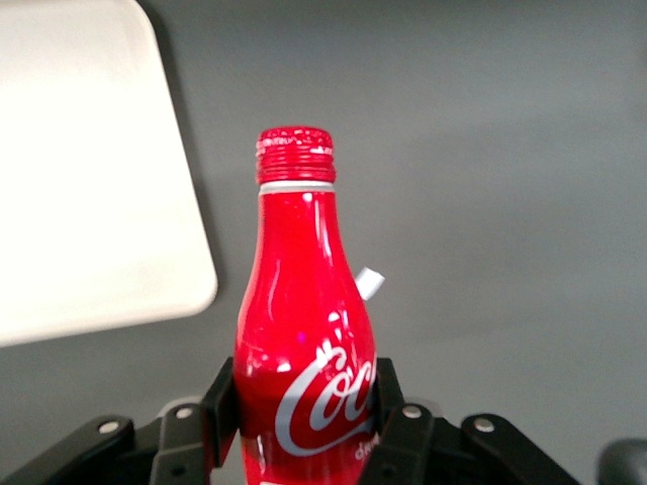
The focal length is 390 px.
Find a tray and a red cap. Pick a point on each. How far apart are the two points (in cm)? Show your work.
Tray: at (91, 183), depth ≈ 32.2 cm
Red cap: at (293, 154), depth ≈ 12.8 cm
Gap in the image plane ≈ 18.7 cm
Depth gap = 32.2 − 12.8 = 19.4 cm
Distance = √(gap in the image plane² + depth gap²) = √(18.7² + 19.4²) = 26.9 cm
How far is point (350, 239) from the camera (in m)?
0.36
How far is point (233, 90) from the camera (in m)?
0.31
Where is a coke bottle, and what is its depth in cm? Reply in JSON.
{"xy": [303, 324], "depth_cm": 12.2}
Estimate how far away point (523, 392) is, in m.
0.45
